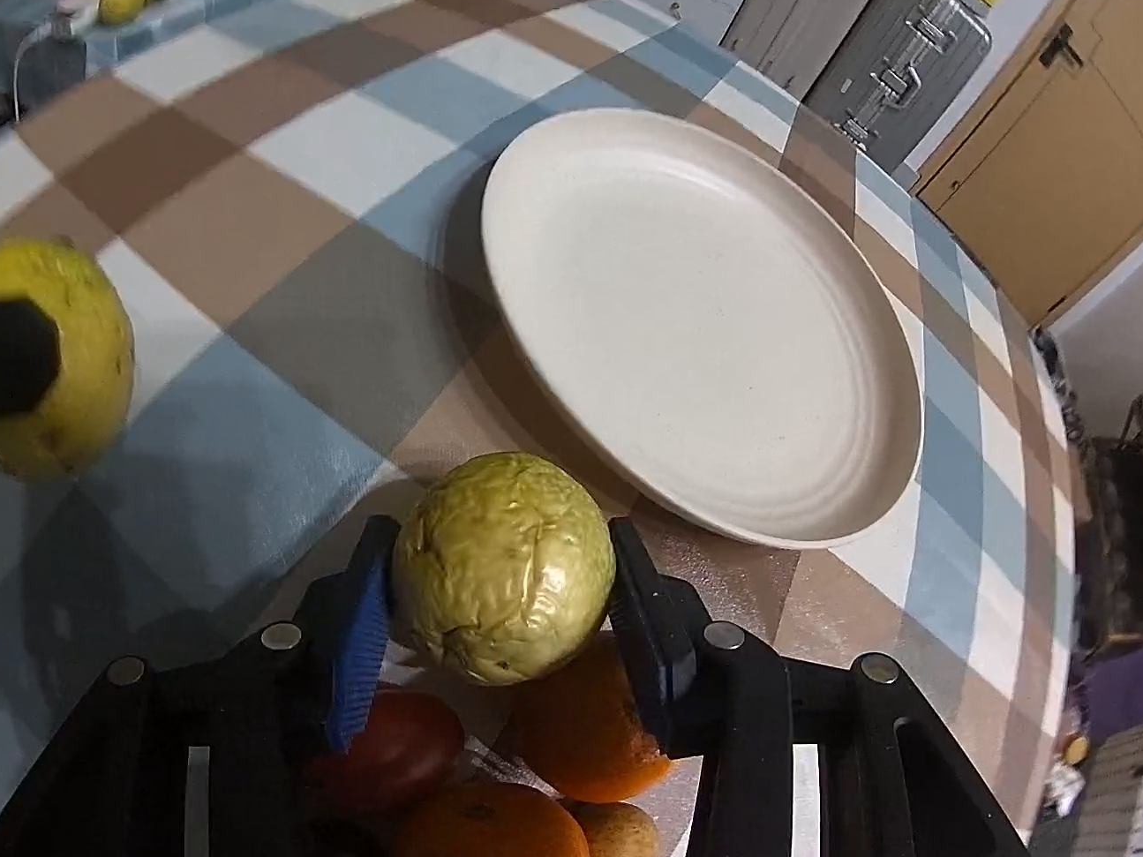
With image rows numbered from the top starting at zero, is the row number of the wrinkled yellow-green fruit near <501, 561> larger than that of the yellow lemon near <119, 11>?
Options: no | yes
yes
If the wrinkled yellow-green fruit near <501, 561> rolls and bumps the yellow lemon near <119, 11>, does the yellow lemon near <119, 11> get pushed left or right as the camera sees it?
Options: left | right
left
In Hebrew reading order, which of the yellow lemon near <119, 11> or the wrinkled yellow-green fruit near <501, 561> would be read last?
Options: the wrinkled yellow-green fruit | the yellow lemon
the yellow lemon
